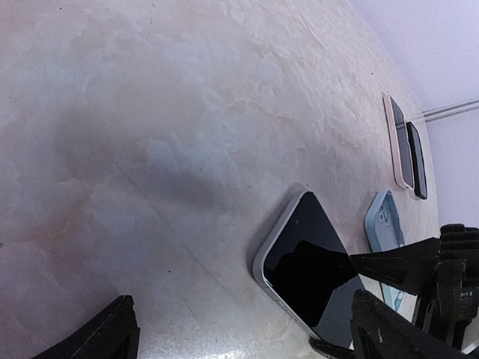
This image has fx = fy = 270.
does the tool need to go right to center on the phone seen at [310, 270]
yes

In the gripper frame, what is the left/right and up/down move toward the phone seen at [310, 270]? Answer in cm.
right: 4.6 cm; down: 3.9 cm

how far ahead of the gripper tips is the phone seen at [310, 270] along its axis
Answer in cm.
5.8 cm

